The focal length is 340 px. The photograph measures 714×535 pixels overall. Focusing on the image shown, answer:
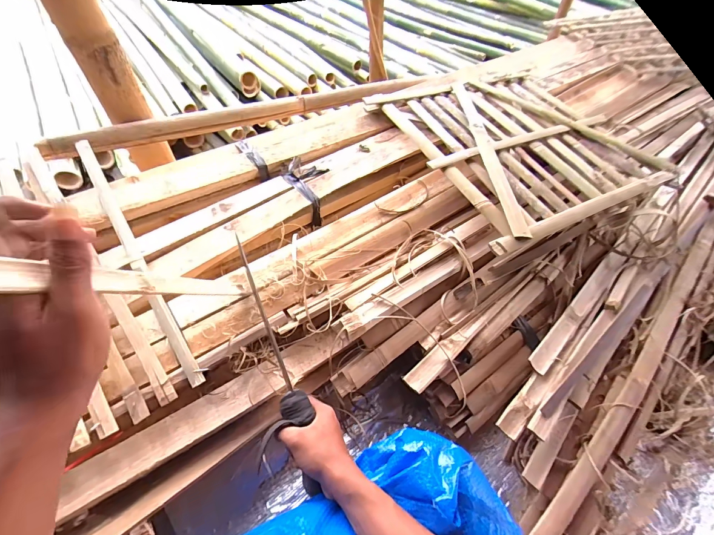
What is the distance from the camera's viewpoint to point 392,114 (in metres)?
0.758

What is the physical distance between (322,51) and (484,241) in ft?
5.192

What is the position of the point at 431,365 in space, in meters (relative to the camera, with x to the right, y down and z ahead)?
(0.117, 0.154, 0.529)

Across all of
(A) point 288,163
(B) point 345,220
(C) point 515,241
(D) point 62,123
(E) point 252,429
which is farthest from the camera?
(D) point 62,123

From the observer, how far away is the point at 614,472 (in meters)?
0.533

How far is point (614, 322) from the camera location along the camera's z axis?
580 mm

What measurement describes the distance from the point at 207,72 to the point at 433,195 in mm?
1369

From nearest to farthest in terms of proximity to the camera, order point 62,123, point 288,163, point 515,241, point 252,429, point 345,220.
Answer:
point 252,429
point 515,241
point 345,220
point 288,163
point 62,123

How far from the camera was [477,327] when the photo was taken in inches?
22.09

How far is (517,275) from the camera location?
61.0cm

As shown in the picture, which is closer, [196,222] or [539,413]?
[539,413]

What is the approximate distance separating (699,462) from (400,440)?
510 millimetres

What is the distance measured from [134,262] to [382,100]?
60.7cm

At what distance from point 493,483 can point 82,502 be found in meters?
0.571

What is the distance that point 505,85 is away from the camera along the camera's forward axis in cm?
85.8

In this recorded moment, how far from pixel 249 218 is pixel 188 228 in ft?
0.337

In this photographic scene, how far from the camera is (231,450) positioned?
0.473 meters

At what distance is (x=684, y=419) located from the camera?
572 mm

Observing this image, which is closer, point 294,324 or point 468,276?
point 294,324

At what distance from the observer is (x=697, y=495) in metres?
0.516

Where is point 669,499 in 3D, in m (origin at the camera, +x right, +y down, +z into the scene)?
(0.476, 0.354, 0.513)

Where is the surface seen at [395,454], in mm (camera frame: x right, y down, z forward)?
(49, 240, 432)

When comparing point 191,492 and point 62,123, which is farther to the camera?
point 62,123
